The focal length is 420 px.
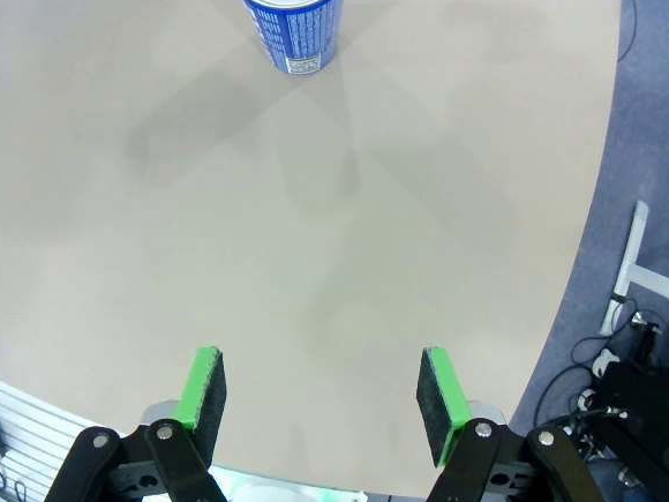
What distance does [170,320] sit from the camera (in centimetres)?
31.9

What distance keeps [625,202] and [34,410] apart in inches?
64.56

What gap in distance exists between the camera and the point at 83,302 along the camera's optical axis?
31.2cm

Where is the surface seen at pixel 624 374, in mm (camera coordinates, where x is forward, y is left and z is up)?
(1117, -980, -405)

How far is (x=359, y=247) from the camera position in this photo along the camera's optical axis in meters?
0.318

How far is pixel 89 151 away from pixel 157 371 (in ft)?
0.635

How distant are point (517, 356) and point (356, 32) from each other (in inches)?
12.02

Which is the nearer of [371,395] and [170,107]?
[170,107]

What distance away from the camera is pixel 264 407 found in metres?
0.339

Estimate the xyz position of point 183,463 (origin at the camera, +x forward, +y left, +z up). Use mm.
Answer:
(79, 33, -47)

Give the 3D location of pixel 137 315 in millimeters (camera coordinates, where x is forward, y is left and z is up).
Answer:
(316, 163, -53)

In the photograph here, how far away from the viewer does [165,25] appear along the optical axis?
0.905 feet

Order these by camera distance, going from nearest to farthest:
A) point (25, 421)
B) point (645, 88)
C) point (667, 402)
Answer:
point (25, 421) → point (667, 402) → point (645, 88)

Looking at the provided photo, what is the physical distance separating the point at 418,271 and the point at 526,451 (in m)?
0.240

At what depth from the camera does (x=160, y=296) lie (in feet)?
1.033

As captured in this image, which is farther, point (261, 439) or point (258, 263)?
point (261, 439)

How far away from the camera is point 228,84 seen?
289mm

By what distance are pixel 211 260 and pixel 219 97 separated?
12.5cm

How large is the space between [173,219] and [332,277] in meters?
0.132

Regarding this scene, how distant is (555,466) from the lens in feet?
0.252

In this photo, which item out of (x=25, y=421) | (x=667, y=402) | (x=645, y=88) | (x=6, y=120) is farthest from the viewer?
(x=645, y=88)

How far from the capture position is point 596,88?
1.000 feet
